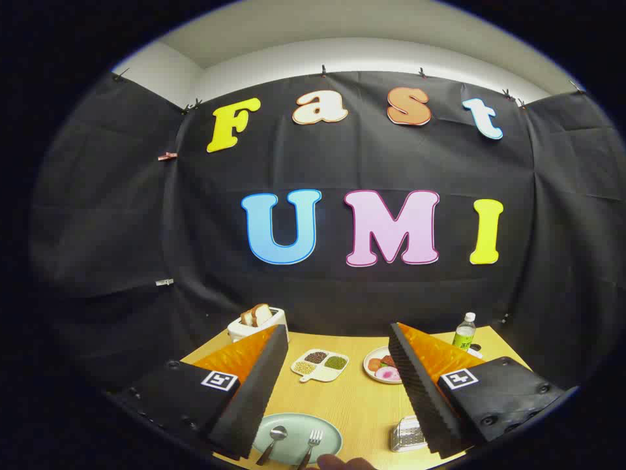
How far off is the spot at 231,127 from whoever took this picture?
93.1 centimetres
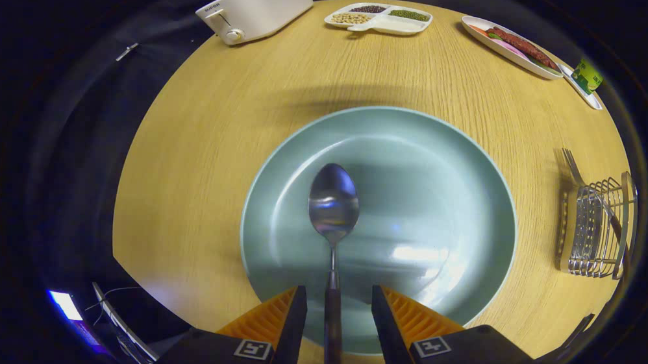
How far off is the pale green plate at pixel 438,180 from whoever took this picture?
15.3 centimetres
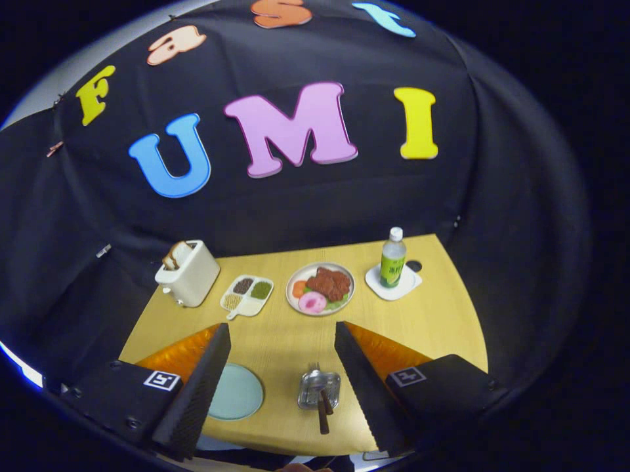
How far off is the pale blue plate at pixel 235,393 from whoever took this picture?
35.8 centimetres
